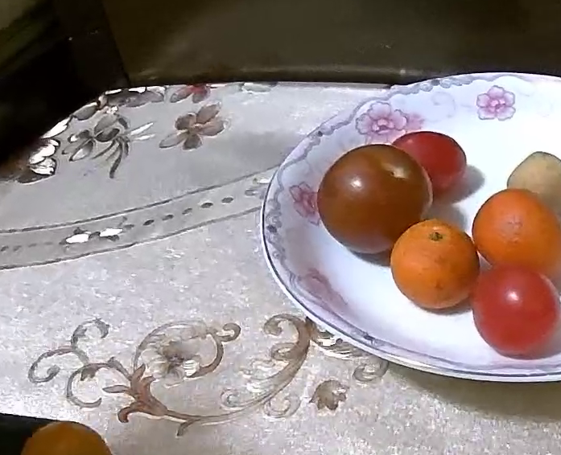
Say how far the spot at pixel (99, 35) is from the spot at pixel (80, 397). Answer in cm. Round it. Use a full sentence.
The real-world distance between the spot at pixel (99, 35) and the spot at pixel (80, 397) is approximately 29 centimeters.
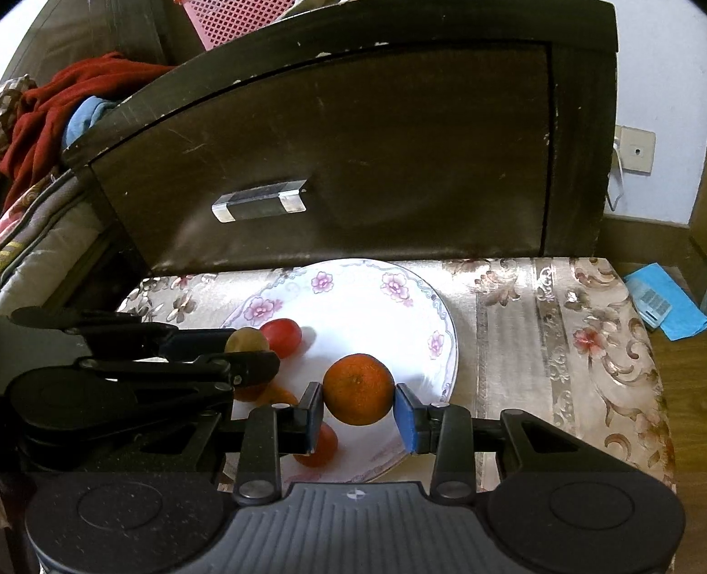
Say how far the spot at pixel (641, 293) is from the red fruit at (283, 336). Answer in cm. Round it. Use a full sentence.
The real-world distance between the spot at pixel (641, 293) and the red fruit at (283, 336) is approximately 67 centimeters.
